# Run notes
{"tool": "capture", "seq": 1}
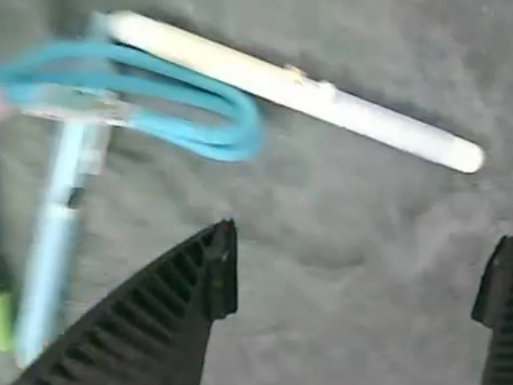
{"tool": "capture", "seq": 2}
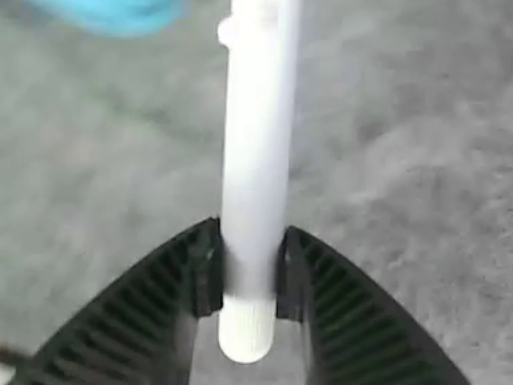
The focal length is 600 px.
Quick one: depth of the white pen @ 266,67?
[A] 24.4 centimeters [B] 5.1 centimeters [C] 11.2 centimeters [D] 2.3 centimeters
[C] 11.2 centimeters
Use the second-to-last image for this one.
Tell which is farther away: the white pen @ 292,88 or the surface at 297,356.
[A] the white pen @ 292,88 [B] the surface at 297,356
[B] the surface at 297,356
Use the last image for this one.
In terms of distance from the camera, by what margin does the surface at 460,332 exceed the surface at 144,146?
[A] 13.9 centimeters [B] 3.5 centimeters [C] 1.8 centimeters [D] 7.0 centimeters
[B] 3.5 centimeters
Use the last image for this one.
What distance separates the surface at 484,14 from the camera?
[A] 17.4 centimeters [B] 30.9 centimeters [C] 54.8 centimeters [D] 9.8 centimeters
[A] 17.4 centimeters
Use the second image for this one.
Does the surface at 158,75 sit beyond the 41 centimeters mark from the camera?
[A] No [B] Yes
[A] No
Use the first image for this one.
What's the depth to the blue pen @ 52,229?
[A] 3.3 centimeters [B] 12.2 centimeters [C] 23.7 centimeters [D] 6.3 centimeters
[C] 23.7 centimeters
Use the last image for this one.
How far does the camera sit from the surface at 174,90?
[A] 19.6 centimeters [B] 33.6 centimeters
[A] 19.6 centimeters
